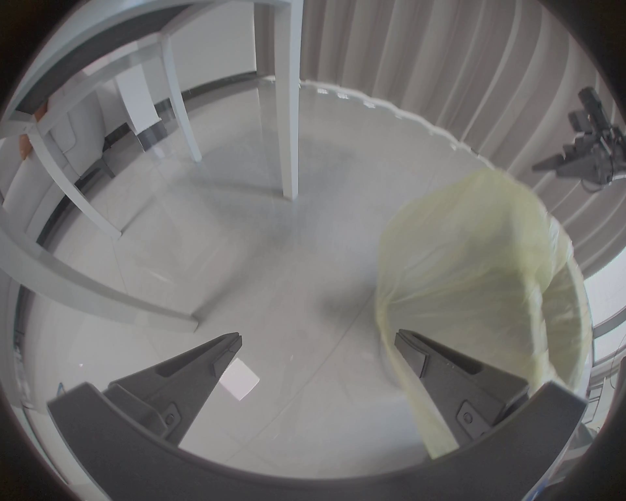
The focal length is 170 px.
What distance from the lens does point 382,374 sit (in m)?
0.224

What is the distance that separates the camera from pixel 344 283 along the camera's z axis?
0.968ft

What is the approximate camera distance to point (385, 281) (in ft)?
0.990

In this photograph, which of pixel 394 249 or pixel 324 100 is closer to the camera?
pixel 394 249

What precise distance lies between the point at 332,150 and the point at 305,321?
507 millimetres

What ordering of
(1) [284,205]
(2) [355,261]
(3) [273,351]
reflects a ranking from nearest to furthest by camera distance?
(3) [273,351] → (2) [355,261] → (1) [284,205]

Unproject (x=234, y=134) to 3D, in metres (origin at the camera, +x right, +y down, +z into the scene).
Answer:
(-0.299, -0.447, 0.531)

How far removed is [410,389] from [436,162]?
2.562ft

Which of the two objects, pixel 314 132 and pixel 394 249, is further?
pixel 314 132

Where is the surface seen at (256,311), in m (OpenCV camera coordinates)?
(-0.092, 0.100, 0.260)

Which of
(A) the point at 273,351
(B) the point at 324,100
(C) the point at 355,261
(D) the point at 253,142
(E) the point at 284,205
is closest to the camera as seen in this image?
(A) the point at 273,351

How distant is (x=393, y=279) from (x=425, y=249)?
0.123 m

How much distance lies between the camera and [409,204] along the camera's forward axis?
1.333 feet

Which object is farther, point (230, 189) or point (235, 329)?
point (230, 189)

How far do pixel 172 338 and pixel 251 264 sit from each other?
0.660ft

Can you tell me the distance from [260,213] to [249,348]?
263 millimetres

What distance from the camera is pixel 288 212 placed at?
361 millimetres

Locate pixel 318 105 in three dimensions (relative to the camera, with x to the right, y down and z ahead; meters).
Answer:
(0.032, -0.799, 0.747)

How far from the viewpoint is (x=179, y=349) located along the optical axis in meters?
0.213

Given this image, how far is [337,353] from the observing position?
239mm

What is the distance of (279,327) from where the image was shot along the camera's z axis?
25.2cm

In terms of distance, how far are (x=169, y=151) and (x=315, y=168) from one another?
0.597 m

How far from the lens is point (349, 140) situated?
545mm
